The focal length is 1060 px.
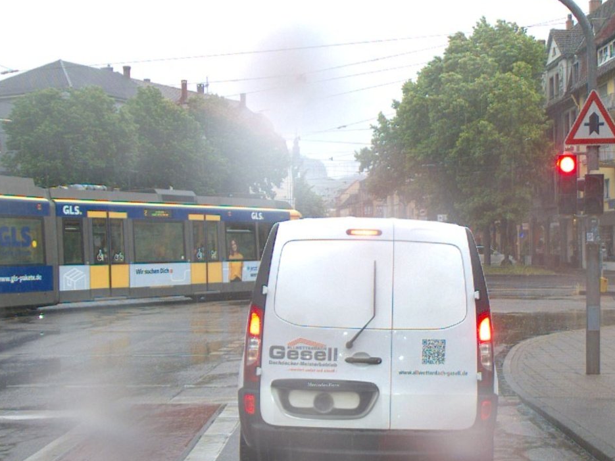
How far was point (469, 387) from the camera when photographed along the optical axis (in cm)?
680

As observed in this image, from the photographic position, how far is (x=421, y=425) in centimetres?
675

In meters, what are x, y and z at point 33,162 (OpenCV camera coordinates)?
(-19.65, -4.66, 77.83)

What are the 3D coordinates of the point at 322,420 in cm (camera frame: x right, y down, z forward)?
(10, 117, 682)

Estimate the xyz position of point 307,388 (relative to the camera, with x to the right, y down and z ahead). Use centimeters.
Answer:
(0, 97, 683)

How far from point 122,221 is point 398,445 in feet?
83.3

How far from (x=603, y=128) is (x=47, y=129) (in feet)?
218

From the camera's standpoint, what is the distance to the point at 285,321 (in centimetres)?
688

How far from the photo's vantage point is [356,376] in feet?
22.3

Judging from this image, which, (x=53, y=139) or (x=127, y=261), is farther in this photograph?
(x=53, y=139)

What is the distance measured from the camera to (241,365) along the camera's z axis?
6.86 metres

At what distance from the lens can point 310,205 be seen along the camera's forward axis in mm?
6906

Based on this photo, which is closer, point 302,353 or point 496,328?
point 302,353

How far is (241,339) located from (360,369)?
2.62ft

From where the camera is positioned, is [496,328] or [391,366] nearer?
[391,366]

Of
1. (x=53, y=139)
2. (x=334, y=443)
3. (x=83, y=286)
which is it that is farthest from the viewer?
(x=53, y=139)

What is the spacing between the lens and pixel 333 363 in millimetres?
6804

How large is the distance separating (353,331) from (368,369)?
26cm

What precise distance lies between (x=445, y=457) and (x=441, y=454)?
0.14m

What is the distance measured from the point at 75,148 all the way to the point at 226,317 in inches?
2873

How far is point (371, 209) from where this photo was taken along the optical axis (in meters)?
6.84

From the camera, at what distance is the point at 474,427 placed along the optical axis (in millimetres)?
6732

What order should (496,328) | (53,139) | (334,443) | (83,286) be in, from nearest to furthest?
(334,443) → (496,328) → (83,286) → (53,139)
